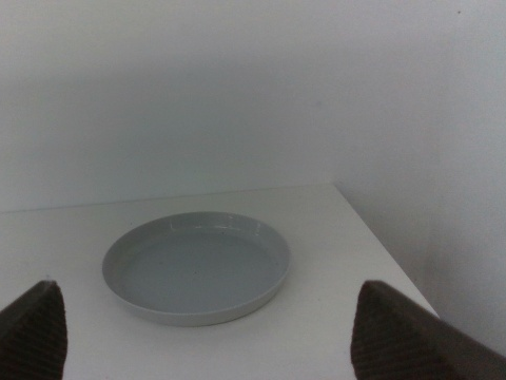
find the forward offset of the grey bowl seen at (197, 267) from the fingertips along the tool axis
Tell me briefly.
It's 32.9 centimeters.
